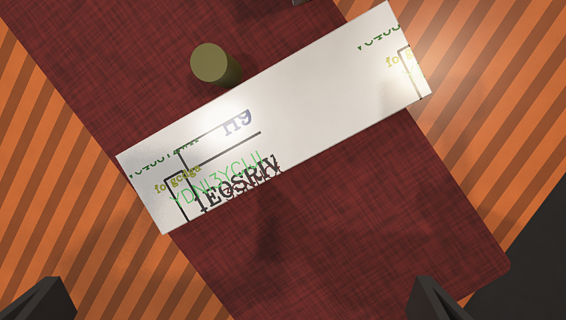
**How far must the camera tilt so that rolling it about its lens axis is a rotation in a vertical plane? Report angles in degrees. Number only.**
81

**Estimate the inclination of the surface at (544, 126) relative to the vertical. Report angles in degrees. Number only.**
90

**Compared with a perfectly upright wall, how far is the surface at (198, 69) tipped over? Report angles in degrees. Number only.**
90

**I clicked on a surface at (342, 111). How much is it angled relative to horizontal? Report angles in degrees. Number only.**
0

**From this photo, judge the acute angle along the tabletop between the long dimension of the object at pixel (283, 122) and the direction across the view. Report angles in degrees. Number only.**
29

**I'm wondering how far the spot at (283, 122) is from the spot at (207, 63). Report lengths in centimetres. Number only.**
5.9

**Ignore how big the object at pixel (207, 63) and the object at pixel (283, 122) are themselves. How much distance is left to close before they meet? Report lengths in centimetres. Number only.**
0.6

